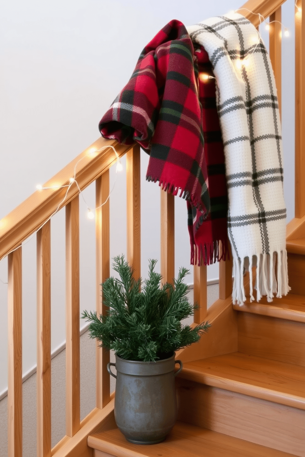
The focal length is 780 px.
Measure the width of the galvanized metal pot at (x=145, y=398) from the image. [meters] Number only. 0.24
